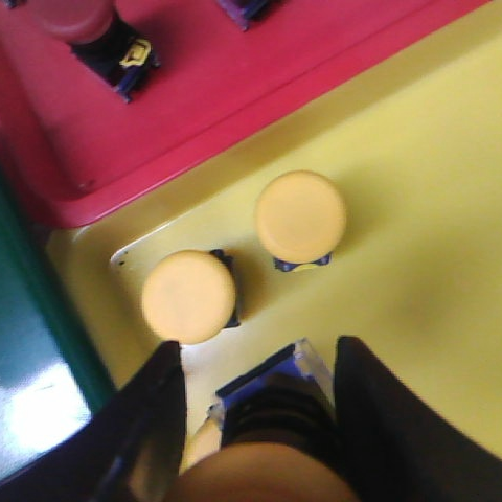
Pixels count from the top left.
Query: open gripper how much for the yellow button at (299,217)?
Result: about 3.7 cm
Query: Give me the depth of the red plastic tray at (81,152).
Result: about 29.2 cm
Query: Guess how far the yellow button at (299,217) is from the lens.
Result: about 20.9 cm
